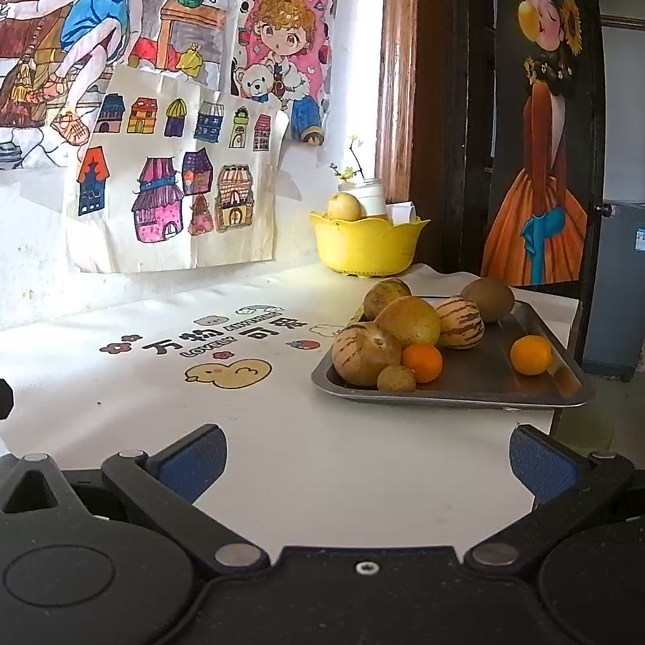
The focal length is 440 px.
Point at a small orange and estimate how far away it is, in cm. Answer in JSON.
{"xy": [422, 362], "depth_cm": 32.2}
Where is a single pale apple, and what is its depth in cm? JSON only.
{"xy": [344, 208], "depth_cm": 65.7}
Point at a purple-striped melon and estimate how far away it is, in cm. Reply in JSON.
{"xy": [366, 354], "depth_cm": 30.5}
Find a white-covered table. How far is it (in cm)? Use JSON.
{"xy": [257, 447], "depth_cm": 23.6}
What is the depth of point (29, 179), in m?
0.34
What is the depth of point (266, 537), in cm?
16.8
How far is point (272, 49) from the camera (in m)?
0.60
